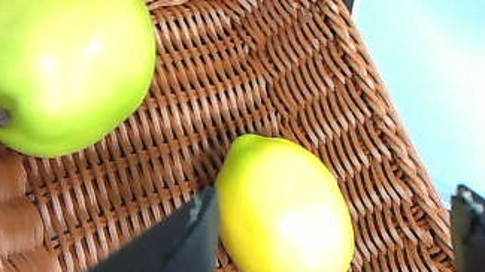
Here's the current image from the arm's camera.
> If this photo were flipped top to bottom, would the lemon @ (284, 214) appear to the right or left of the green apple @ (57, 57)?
right
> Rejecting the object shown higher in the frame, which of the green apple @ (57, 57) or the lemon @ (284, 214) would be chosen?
the lemon
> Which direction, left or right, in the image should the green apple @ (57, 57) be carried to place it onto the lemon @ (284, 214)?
right
